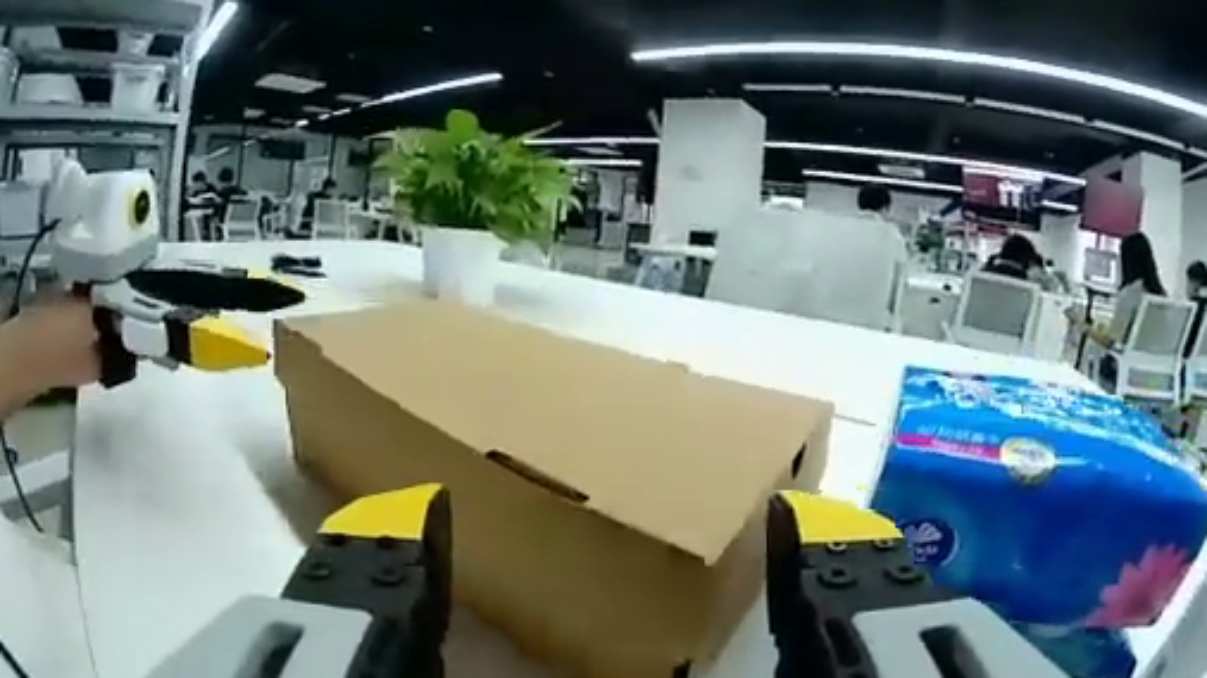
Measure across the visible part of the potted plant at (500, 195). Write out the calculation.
Actual size: about 28.4 cm
Endpoints: (417, 225), (568, 172)
Apparent size = sqrt((568 - 417)^2 + (225 - 172)^2) = 160 px
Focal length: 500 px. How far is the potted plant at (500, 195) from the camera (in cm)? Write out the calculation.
Depth = focal length * actual size / apparent size = 500 * 28.4 / 160 = 88.8 cm
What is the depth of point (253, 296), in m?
0.29
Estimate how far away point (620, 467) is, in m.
0.15
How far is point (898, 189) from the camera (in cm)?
458.8
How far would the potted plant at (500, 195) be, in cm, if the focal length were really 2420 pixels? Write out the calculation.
Depth = focal length * actual size / apparent size = 2420 * 28.4 / 160 = 429.6 cm
